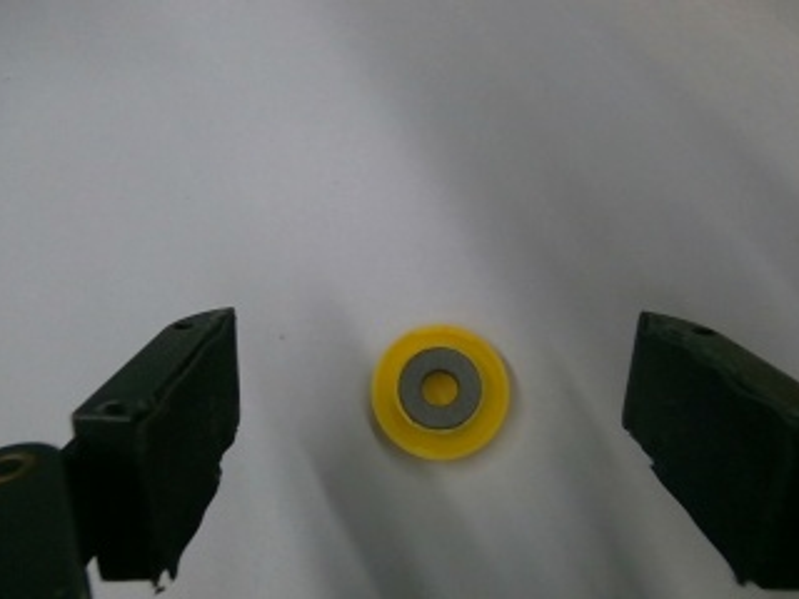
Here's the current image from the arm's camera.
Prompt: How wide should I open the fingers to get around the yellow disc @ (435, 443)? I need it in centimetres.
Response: About 3.0 cm, judging by the image.

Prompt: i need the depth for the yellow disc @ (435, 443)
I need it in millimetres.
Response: That's 116 mm.

